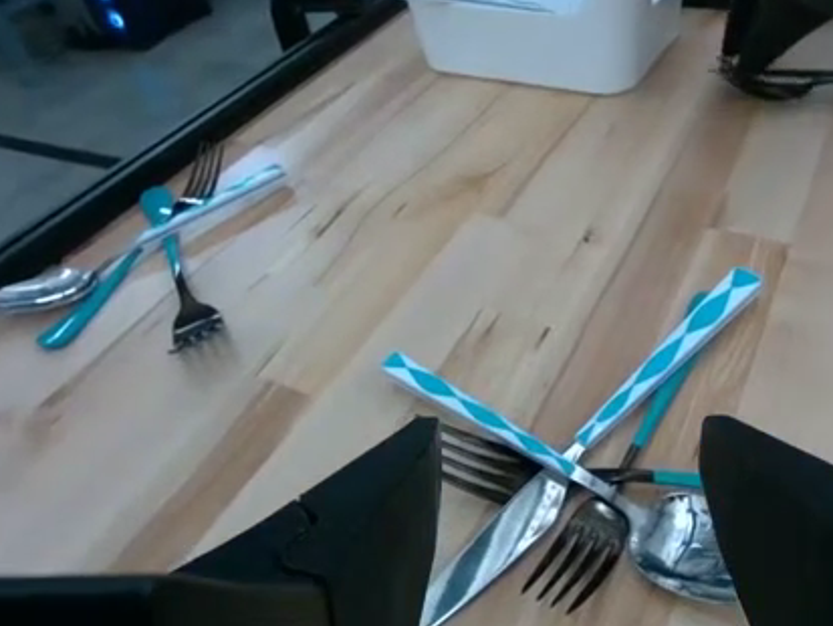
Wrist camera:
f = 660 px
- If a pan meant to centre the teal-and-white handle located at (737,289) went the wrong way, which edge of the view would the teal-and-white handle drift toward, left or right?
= right
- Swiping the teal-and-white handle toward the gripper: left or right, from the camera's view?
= left
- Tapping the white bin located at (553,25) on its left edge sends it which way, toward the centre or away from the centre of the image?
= away from the centre
